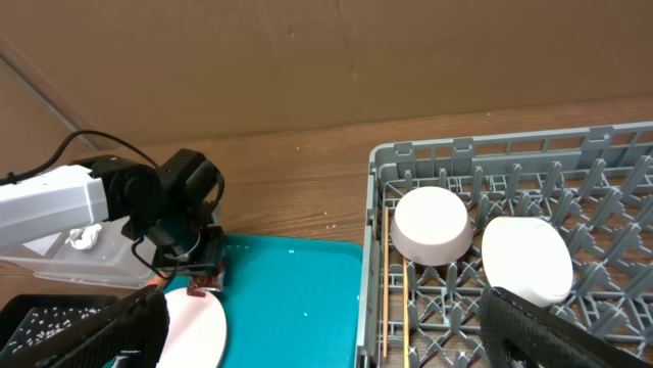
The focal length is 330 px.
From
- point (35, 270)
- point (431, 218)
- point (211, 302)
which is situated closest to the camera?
point (431, 218)

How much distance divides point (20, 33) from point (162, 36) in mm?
353

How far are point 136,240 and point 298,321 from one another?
10.16 inches

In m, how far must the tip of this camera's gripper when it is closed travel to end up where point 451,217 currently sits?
0.39

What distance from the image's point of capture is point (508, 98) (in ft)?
2.21

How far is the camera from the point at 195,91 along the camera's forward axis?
0.78m

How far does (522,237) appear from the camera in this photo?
15.06 inches

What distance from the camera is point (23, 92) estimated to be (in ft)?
2.98

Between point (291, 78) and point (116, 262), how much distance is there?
20.92 inches

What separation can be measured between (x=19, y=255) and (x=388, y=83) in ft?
2.74

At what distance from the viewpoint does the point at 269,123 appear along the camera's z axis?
0.82 metres

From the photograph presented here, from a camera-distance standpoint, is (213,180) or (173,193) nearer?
(173,193)

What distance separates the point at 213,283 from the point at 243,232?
5.48 inches

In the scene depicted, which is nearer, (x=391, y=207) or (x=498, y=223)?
(x=498, y=223)

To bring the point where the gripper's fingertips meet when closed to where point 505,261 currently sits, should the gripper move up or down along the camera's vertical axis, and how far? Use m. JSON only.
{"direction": "down", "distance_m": 0.055}

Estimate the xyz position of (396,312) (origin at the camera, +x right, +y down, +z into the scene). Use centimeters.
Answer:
(10.4, 18.5, 47.3)

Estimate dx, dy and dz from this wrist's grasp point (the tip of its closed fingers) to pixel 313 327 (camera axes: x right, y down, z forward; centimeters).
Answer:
(-1.4, 18.1, 39.9)

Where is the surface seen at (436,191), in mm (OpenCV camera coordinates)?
(163, 13, 479)

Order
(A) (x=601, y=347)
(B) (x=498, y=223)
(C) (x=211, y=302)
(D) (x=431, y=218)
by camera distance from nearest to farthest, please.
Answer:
(A) (x=601, y=347)
(B) (x=498, y=223)
(D) (x=431, y=218)
(C) (x=211, y=302)

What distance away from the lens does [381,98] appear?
72.1cm

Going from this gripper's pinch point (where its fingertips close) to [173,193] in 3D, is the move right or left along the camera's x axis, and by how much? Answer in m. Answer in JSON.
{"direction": "left", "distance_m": 0.191}

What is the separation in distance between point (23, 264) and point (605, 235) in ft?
3.34

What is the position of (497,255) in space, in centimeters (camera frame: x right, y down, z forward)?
(20.3, 8.5, 38.5)

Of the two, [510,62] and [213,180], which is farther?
[510,62]

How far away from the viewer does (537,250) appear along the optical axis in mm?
377

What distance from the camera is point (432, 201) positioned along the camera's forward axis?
1.543 ft

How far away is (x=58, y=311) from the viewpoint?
638 mm
